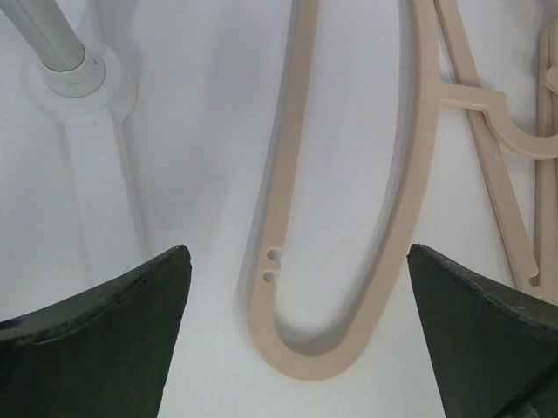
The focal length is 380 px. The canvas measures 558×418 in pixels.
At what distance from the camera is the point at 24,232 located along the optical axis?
25.2 centimetres

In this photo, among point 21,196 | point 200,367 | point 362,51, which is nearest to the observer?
point 200,367

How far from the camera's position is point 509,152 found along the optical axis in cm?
28.4

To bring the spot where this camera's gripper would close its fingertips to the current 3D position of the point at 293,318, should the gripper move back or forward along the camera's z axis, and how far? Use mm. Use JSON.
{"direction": "forward", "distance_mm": 96}

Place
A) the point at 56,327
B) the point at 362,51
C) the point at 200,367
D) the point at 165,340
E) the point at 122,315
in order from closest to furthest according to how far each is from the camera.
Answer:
the point at 56,327 < the point at 122,315 < the point at 165,340 < the point at 200,367 < the point at 362,51

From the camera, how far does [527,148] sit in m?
0.267

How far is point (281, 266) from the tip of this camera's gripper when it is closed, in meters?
0.106

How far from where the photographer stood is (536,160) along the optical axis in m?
0.281

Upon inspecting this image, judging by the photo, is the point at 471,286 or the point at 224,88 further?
the point at 224,88

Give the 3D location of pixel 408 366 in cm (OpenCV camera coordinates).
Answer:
(8.6, 10.4, 24.1)

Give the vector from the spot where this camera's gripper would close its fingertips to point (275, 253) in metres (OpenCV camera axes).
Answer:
(-0.010, 0.012, 0.104)

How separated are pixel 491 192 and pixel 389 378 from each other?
15.4cm

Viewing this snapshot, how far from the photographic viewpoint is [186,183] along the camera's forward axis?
0.870 feet

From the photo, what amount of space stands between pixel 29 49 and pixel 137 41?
7.6 cm

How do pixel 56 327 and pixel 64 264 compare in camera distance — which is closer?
pixel 56 327

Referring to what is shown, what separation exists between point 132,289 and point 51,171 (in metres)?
0.202

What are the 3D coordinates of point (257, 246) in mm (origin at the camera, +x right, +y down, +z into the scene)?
(-14, 26, 255)

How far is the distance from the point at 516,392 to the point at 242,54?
28.3 cm

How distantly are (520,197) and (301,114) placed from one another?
179mm

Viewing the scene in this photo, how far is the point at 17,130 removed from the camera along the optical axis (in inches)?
10.60

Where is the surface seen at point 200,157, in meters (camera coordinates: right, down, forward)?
(-0.056, -0.037, 0.270)

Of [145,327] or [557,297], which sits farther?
[557,297]

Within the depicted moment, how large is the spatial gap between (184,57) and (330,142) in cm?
12.9

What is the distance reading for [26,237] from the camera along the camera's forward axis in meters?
0.251

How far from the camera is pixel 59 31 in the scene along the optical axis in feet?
0.678

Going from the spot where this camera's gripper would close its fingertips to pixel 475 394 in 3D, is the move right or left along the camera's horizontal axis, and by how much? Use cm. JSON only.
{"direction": "right", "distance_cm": 4.1}

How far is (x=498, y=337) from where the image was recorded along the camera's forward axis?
3.13 inches
